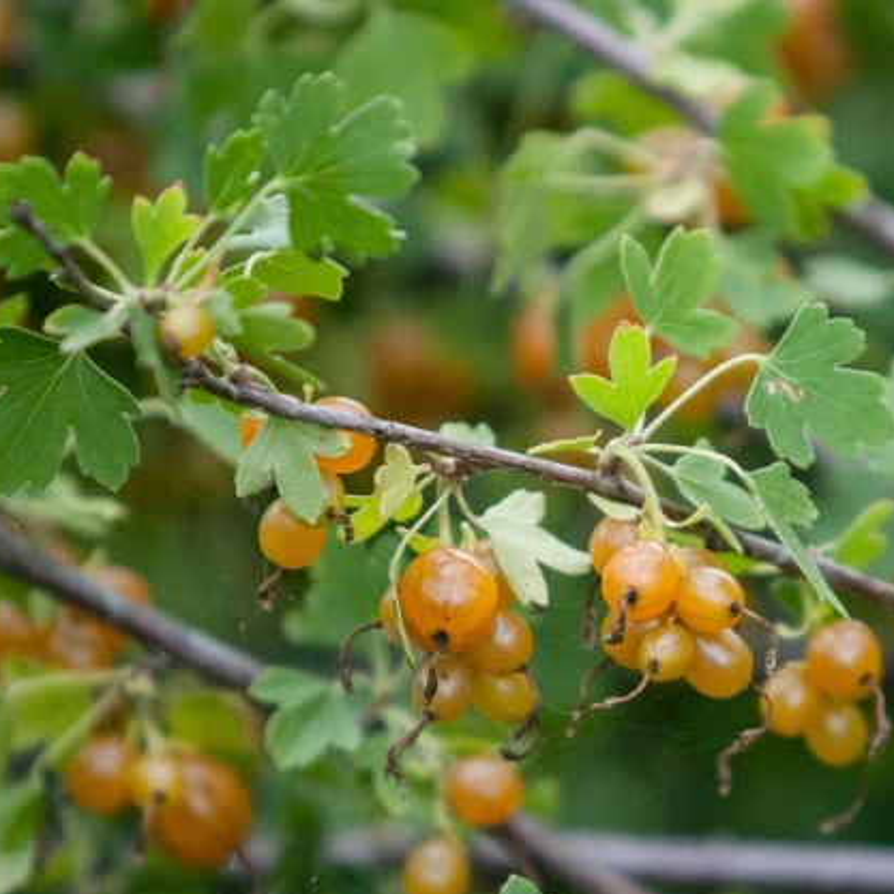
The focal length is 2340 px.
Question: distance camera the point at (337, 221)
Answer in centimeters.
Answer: 25.1 cm.

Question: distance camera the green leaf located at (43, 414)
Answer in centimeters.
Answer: 24.4 cm.

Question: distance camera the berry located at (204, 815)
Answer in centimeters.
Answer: 29.0 cm.

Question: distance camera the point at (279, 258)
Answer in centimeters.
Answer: 24.6 cm.

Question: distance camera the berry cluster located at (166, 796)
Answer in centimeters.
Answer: 28.5 cm.

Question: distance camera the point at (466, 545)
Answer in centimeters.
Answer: 24.4 cm.

